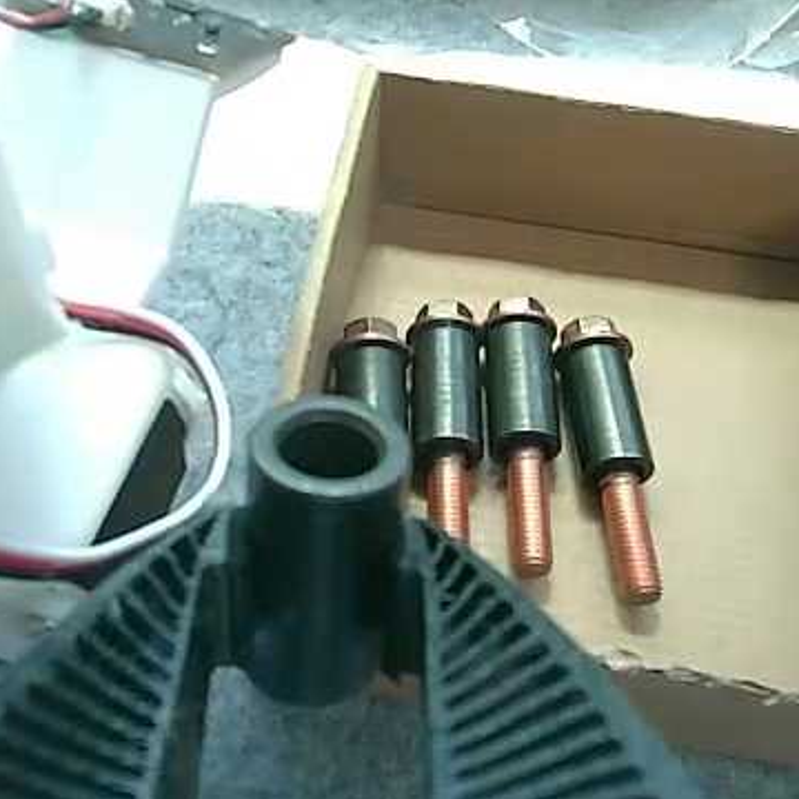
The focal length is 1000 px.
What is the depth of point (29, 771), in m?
0.082
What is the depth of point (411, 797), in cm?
20.7
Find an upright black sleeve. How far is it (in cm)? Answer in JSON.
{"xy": [327, 538], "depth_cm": 10.6}
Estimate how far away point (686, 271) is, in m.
0.298
